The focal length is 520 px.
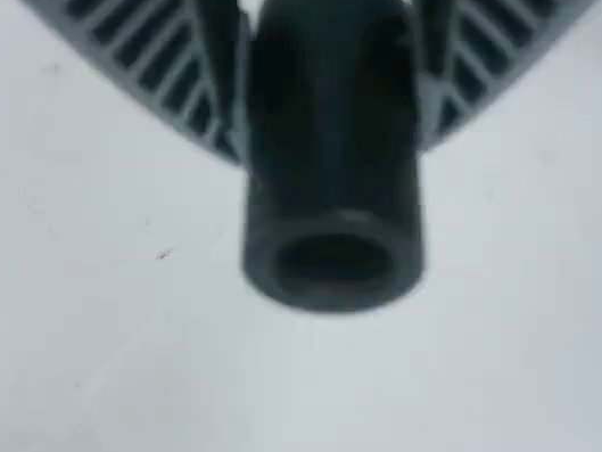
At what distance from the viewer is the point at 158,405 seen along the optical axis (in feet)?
0.764

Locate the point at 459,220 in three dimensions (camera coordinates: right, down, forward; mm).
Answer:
(83, -3, 277)

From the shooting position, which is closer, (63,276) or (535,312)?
(63,276)

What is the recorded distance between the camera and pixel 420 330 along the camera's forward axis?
10.79 inches

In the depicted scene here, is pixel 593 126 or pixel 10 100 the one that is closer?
pixel 10 100

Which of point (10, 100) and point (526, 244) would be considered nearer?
point (10, 100)

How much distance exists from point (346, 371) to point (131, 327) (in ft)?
0.355

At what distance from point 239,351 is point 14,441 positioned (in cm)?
10.3

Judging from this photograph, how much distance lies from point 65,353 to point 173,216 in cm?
7.5

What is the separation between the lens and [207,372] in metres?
0.239

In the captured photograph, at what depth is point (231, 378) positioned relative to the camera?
24.3 cm

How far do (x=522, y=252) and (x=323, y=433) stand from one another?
0.146 metres

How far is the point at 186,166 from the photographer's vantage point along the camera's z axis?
0.231 meters

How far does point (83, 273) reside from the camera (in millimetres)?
219

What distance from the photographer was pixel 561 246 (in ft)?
0.985

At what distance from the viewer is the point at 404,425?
274 millimetres

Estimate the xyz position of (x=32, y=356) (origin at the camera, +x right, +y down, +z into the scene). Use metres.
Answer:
(-0.114, 0.056, 0.214)
